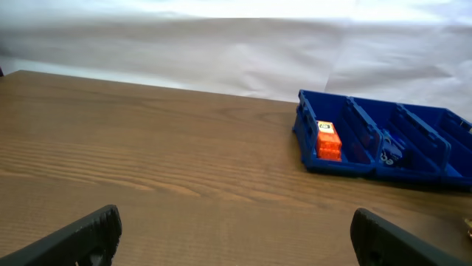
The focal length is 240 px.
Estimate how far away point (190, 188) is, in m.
0.333
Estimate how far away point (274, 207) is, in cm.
31.9
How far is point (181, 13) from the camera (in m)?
0.527
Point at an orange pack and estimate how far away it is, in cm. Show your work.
Pixel: (328, 141)
Opposite edges: (317, 139), (340, 141)
Apparent size = √((340 - 317)² + (141 - 139)²) = 23 px
Real size ≈ 3.8 cm
Distance from the camera = focal length · real size / apparent size = 240 · 3.8 / 23 = 39.7 cm
